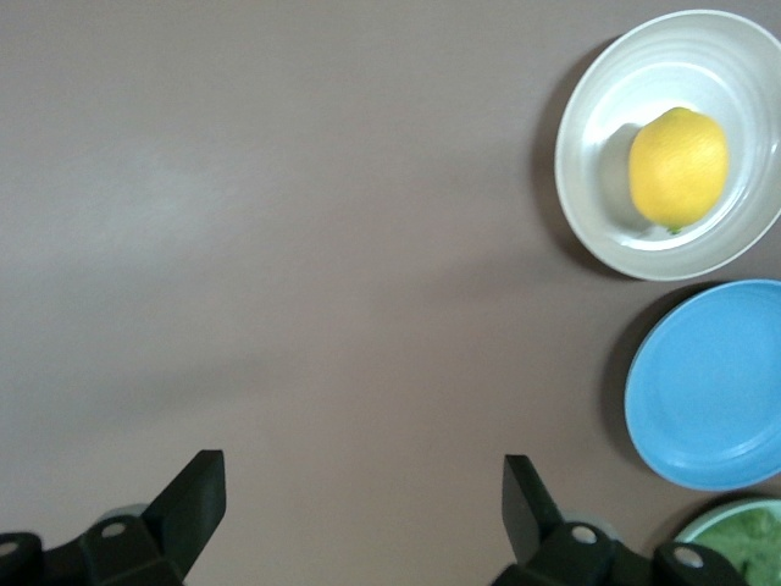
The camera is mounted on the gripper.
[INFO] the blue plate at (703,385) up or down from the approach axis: Down
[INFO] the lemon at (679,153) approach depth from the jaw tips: 6.8 in
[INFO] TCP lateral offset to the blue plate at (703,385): Right by 11.6 in
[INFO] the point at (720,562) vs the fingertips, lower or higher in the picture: Lower
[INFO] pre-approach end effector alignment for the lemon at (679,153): Right by 8.1 in; up by 5.8 in
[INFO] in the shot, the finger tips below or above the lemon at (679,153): Below
